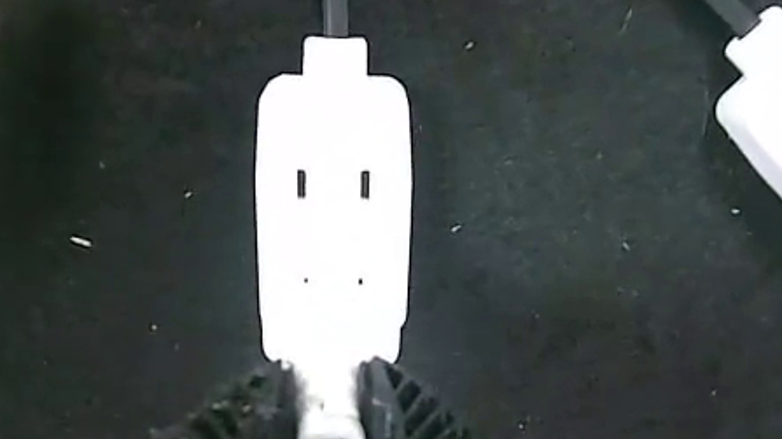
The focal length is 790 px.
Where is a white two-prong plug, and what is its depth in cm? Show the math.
Pixel: (335, 123)
Opposite edges: (258, 250), (408, 250)
Span in the image = 408 - 258 = 150 px
Actual span ≈ 2.8 cm
Distance = focal length × actual span / span in the image = 790 × 2.8 / 150 = 14.7 cm
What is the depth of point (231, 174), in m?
0.164
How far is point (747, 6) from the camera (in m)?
0.150
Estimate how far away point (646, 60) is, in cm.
15.5
